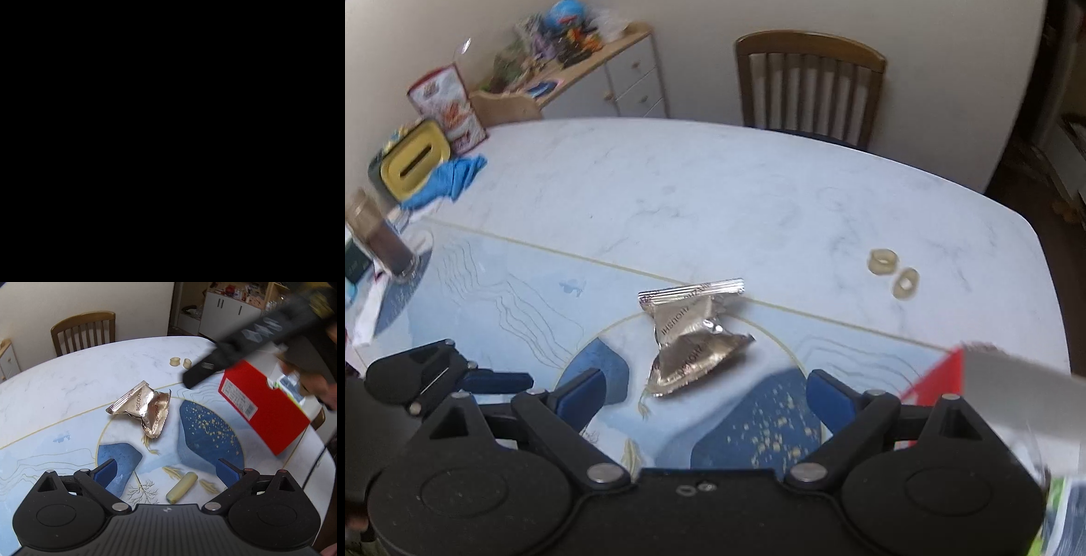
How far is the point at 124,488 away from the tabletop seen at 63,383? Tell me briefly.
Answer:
0.302 meters
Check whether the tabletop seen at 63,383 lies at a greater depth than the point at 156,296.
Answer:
nope
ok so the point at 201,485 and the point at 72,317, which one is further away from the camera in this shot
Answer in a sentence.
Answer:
The point at 72,317 sits farther back.
